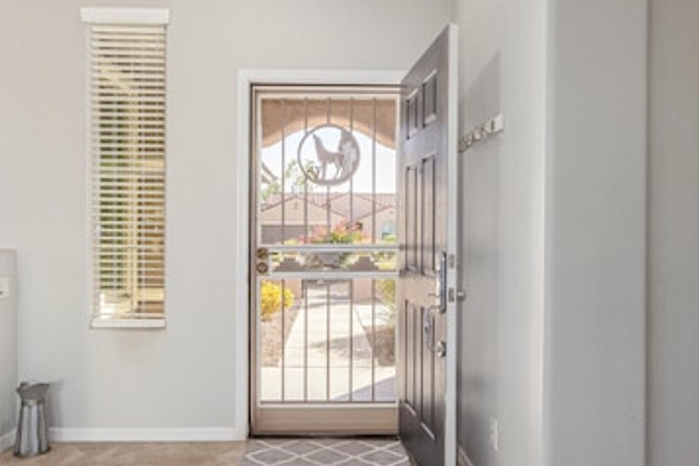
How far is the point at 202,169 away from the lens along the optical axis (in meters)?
3.13

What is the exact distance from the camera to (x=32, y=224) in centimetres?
307

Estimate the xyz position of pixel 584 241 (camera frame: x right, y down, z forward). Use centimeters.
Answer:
(73, 3, 179)

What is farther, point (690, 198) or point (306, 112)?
point (306, 112)

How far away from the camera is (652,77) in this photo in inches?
73.1

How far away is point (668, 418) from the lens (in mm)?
1896

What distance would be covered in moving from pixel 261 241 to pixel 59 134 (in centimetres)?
126

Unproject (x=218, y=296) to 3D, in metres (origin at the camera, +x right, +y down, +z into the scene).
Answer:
(-0.74, 0.35, 3.15)

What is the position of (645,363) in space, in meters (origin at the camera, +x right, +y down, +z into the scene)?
(0.93, 0.41, 1.84)

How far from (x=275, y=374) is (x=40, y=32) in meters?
2.36

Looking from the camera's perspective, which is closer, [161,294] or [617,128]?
[617,128]

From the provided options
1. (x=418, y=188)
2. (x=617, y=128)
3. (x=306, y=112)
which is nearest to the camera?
(x=617, y=128)

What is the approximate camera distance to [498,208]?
2.30 metres

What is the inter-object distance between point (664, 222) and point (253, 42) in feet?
7.42

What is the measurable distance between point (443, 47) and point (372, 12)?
1.00m

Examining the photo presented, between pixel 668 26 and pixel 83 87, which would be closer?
pixel 668 26

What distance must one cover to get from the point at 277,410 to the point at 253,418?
0.47 ft

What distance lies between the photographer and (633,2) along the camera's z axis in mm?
1769

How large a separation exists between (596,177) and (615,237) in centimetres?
20

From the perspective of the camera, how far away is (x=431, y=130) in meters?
2.55

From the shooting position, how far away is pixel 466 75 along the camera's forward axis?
2721 mm

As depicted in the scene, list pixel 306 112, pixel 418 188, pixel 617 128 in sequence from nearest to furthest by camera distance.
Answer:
pixel 617 128
pixel 418 188
pixel 306 112

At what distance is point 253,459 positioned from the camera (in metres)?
2.91
